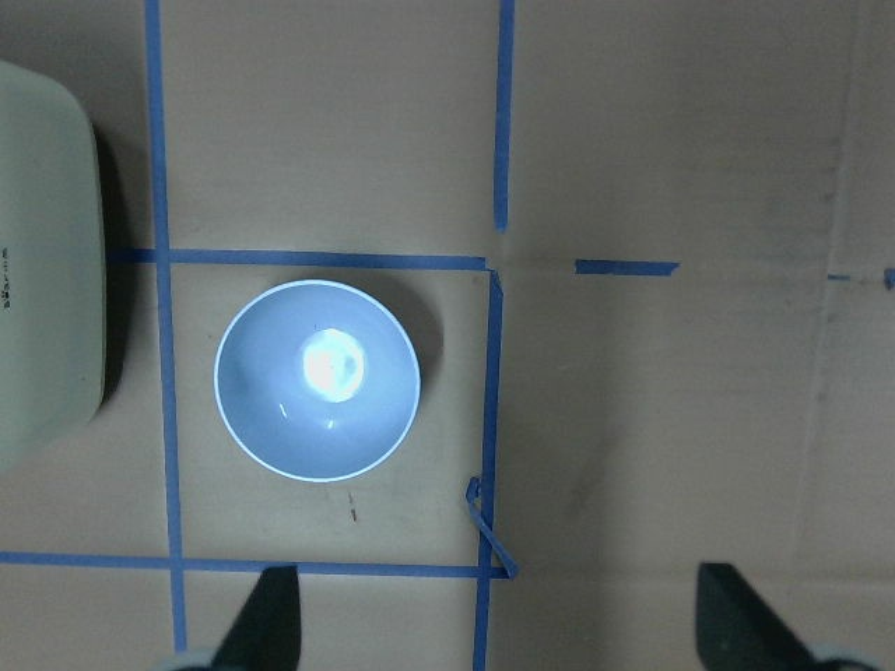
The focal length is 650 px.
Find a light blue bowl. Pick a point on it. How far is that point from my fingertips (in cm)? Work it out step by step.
Where the fingertips would meet: pixel (501, 570), depth ≈ 16.0 cm
Light blue bowl: pixel (315, 364), depth ≈ 47.8 cm
Forward = object depth - fingertip depth = 47.8 - 16.0 = 31.8 cm
Right of the fingertips ≈ -11.4 cm
Down from the fingertips ≈ -3.7 cm
Distance = √(forward² + right² + down²) = √(31.8² + (-11.4)² + (-3.7)²) = 34.0 cm
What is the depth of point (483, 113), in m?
0.445
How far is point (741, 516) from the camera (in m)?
0.496
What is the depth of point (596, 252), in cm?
46.1
